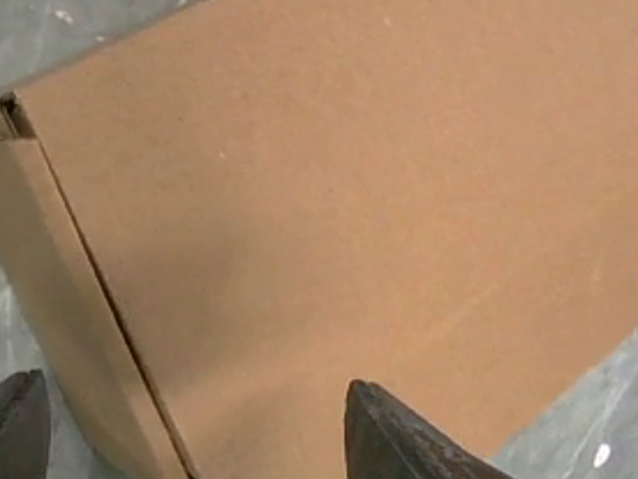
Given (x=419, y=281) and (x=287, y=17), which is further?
(x=419, y=281)

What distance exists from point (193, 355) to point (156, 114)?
0.160 ft

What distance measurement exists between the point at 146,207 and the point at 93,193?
0.037 ft

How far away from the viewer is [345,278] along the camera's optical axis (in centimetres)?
20.4

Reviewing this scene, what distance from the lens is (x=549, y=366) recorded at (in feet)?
0.84

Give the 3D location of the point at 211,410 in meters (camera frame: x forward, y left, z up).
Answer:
(0.186, 0.023, -0.036)

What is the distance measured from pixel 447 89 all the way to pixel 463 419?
0.08m

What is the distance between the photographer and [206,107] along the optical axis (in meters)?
0.18

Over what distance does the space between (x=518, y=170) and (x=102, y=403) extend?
118 mm

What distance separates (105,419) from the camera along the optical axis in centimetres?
20.0

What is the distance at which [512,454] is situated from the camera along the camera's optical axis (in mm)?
344

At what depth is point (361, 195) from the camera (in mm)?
205

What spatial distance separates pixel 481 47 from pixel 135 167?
9.6cm

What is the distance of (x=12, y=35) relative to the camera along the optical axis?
206 millimetres

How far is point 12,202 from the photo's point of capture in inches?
6.87

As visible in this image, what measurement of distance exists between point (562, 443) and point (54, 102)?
0.881 ft

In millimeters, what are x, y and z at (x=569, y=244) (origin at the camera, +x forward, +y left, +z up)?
(252, -66, -2)

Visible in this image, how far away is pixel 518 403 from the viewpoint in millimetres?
250

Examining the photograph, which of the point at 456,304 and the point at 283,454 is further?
the point at 456,304

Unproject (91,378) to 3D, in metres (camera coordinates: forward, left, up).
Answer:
(0.192, 0.050, -0.030)
